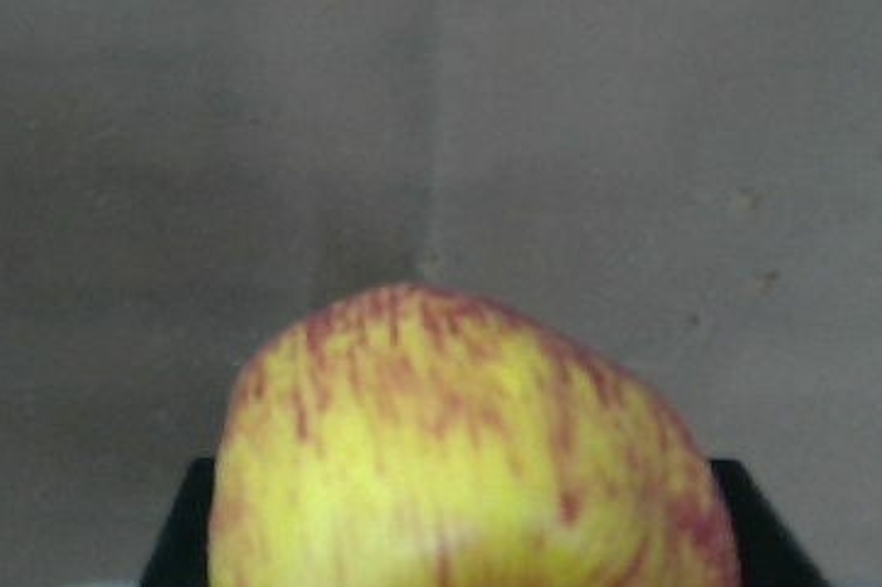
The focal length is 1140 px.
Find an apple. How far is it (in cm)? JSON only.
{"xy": [473, 534], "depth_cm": 10.8}
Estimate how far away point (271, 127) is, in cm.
17.4
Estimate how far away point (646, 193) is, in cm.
17.8
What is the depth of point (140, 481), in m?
0.189
